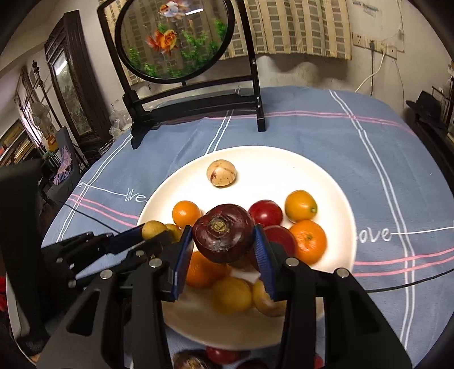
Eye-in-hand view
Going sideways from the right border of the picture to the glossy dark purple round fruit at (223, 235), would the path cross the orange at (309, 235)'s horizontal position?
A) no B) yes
B

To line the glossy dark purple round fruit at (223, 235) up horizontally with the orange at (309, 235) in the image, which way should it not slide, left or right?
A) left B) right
A

